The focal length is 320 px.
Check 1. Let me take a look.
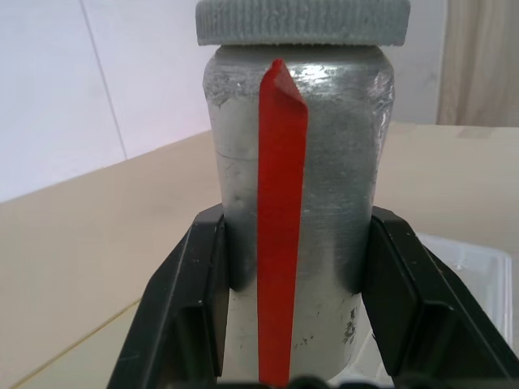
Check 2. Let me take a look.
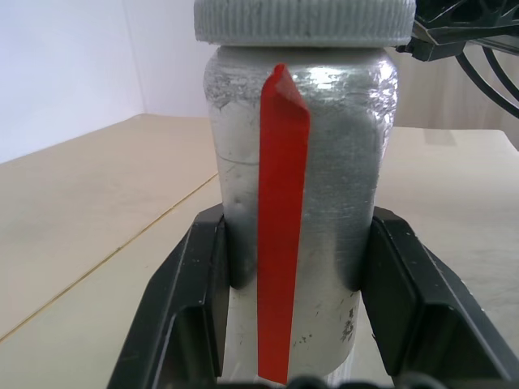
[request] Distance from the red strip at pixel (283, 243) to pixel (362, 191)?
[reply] 2.1 centimeters
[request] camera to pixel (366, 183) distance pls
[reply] 7.0 centimeters
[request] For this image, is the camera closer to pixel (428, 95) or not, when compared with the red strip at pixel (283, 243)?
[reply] No
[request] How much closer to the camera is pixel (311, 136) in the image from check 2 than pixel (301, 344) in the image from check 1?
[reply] 2.3 centimeters
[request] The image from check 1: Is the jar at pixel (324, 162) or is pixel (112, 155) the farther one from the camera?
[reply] Pixel (112, 155)
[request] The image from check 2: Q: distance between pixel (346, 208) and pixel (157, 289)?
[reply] 4.3 centimeters
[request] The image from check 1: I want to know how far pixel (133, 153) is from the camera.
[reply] 65.8 centimeters
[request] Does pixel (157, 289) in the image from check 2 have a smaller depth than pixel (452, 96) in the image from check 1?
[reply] Yes
